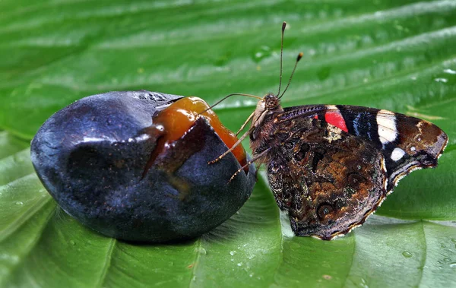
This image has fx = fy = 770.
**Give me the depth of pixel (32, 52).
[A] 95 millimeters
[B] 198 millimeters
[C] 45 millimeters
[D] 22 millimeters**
B

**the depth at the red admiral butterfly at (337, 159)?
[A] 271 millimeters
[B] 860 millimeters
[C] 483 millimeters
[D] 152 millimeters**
D

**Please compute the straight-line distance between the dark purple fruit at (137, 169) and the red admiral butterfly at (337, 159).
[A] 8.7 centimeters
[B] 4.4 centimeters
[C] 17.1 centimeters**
B

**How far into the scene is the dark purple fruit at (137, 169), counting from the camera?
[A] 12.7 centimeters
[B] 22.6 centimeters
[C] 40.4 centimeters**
A

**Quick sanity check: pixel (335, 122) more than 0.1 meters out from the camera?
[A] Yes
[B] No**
A

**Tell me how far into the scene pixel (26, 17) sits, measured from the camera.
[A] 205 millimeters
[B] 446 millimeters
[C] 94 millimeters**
A

